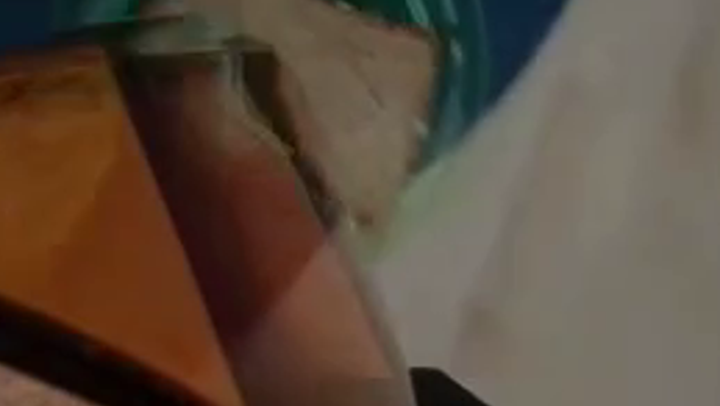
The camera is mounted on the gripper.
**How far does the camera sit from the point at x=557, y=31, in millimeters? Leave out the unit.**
363

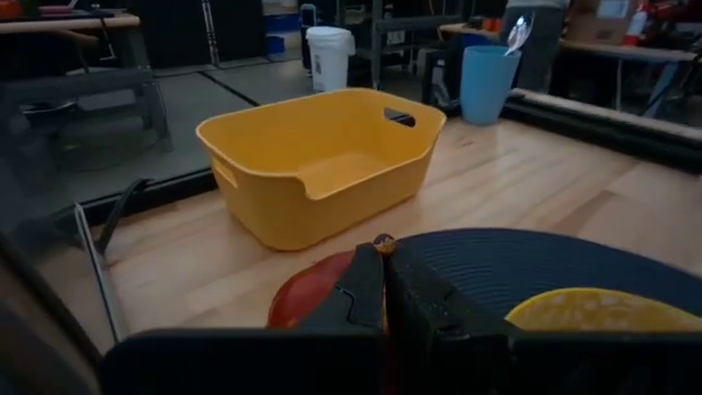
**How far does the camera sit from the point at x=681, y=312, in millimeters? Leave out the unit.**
160

